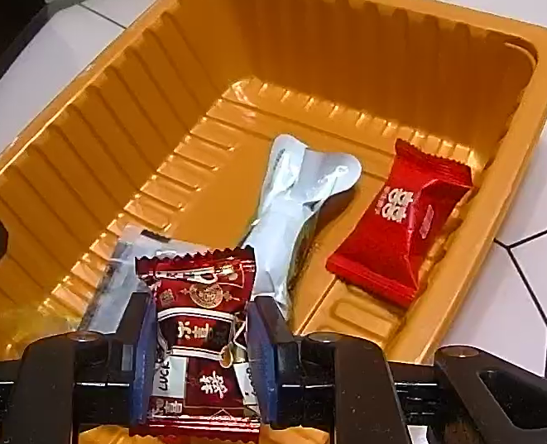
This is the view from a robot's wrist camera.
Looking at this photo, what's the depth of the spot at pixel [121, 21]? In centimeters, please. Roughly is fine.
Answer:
44cm
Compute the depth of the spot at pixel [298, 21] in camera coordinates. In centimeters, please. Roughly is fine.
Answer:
32cm
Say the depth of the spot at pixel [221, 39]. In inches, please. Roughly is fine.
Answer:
14in
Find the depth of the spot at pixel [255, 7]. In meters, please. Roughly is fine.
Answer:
0.33m
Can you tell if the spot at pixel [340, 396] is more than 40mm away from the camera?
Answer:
yep
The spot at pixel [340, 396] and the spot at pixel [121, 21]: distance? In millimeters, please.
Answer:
422mm
